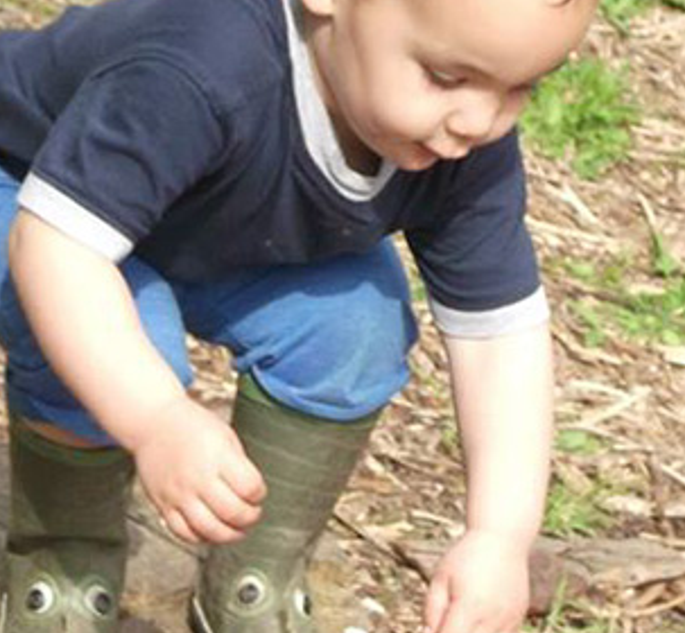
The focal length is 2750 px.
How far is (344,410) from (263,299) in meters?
0.17

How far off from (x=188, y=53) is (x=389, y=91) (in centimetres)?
23

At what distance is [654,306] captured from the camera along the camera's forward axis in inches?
223

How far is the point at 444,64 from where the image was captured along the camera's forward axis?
9.59 feet

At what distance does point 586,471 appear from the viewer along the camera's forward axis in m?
5.06

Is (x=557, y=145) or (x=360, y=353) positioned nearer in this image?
(x=360, y=353)

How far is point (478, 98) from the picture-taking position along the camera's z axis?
116 inches

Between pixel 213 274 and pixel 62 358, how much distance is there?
0.37 meters

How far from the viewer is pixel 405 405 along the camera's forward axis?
203 inches

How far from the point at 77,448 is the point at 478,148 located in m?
0.64

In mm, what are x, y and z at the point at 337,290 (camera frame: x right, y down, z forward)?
(-5, -31, 3320)

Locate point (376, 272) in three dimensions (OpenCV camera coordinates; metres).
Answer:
(0.04, -0.05, 3.36)

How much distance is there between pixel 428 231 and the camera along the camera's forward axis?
3.31 meters

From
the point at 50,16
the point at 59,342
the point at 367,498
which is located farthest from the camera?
the point at 50,16

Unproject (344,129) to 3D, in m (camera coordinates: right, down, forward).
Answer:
(0.00, -0.21, 3.14)

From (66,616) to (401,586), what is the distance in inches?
47.5

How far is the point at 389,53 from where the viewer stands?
116 inches

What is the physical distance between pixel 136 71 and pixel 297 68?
0.65 ft

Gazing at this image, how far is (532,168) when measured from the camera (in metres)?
5.99

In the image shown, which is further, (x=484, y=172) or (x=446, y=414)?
(x=446, y=414)

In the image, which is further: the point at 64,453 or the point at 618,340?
the point at 618,340

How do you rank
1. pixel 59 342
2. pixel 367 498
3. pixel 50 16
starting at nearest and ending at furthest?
pixel 59 342, pixel 367 498, pixel 50 16

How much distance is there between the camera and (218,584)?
3.55 metres
